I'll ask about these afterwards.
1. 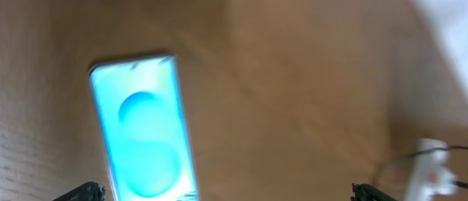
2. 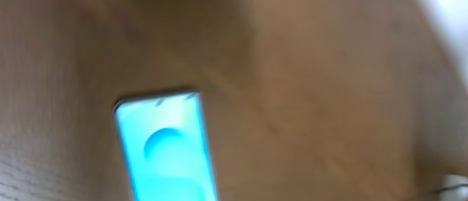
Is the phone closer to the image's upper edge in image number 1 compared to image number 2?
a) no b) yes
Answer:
b
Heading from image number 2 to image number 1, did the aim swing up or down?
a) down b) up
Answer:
a
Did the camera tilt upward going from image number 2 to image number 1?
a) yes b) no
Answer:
b
